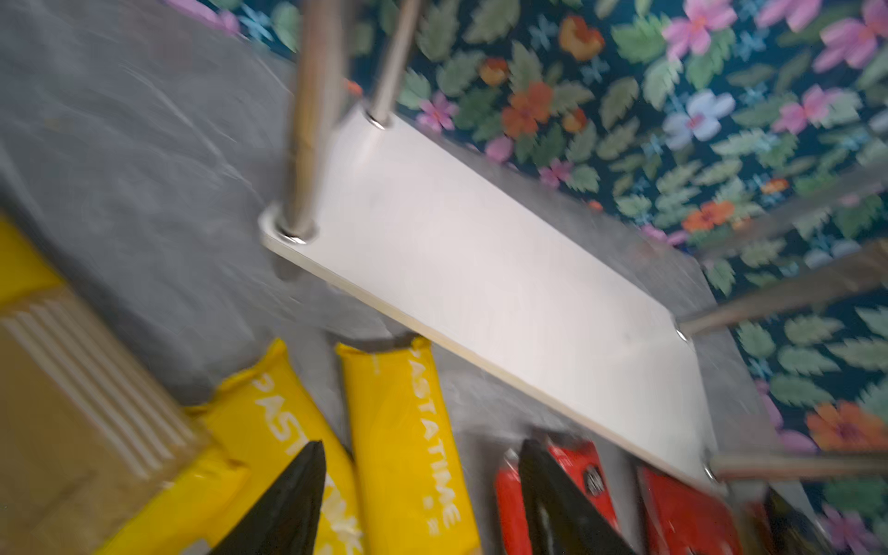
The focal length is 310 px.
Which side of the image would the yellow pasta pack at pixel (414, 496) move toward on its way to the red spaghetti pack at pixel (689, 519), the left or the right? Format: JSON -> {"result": "right"}
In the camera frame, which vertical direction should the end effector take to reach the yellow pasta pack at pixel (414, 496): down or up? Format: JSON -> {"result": "down"}
